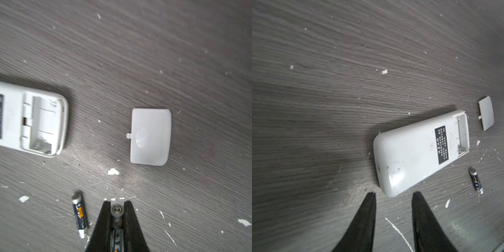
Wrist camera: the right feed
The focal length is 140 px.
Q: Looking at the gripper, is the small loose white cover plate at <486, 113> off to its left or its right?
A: I'd say right.
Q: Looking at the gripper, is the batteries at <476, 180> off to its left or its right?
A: I'd say right.
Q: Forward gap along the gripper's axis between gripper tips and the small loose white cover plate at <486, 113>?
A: Something like 151 mm.
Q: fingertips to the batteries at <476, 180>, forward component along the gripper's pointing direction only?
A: Roughly 91 mm ahead of the tips.
